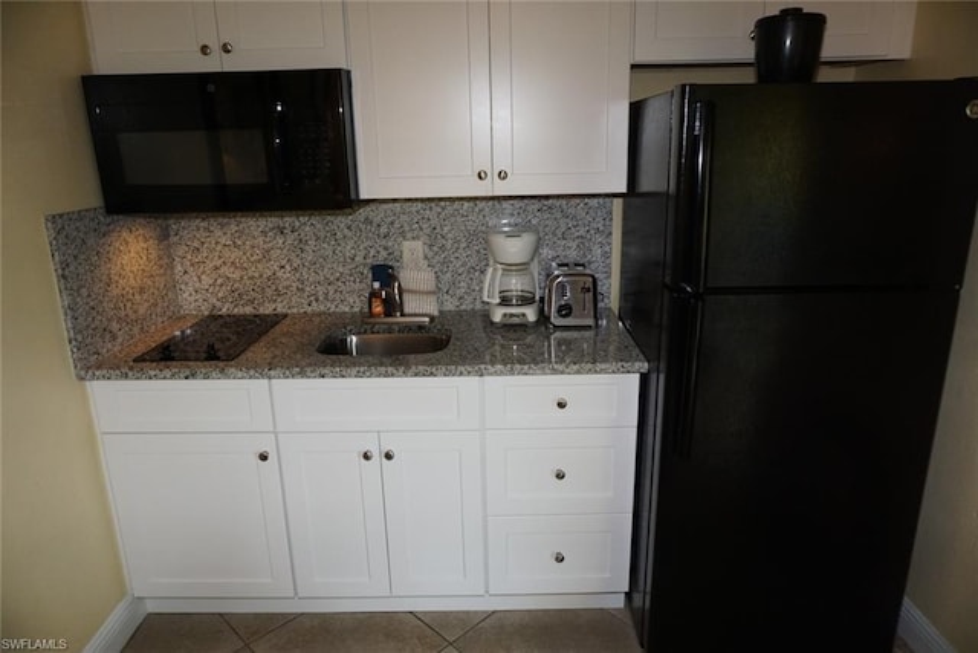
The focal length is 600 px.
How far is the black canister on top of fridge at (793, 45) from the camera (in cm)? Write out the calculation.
Edges: (749, 34), (824, 34)
Real size ≈ 18.8 cm
Apparent size = 824 − 749 = 75 px
Depth = focal length × real size ÷ apparent size = 600 × 18.8 ÷ 75 = 150.4 cm
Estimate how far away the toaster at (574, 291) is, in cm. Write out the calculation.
Edges: (571, 262), (571, 328)
Real size ≈ 22.6 cm
Apparent size = 328 − 262 = 66 px
Depth = focal length × real size ÷ apparent size = 600 × 22.6 ÷ 66 = 205.5 cm
